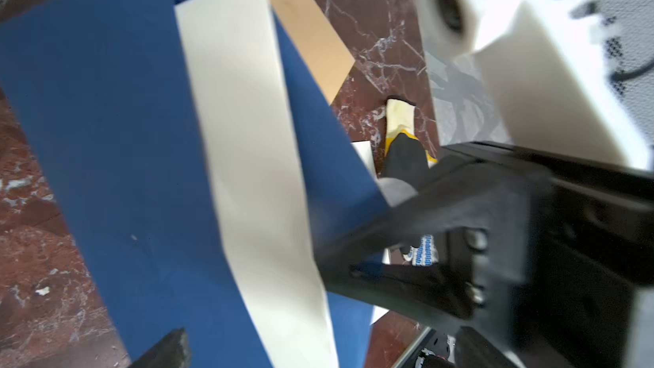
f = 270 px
(1) Side of the navy envelope at pixel (x=89, y=65) with respect to the end effector: left or right? Answer in a sentence.
Solution: For the navy envelope at pixel (x=89, y=65), it's left.
(2) What's the camera's distance to the navy envelope at pixel (x=89, y=65)? [m] Answer in a sentence.
Solution: I'd estimate 0.105 m.
(3) State the up/down offset of the navy envelope at pixel (x=89, y=65) from the gripper's pointing line in the tool frame. [m] Tell me briefly.
Solution: About 0.082 m up.
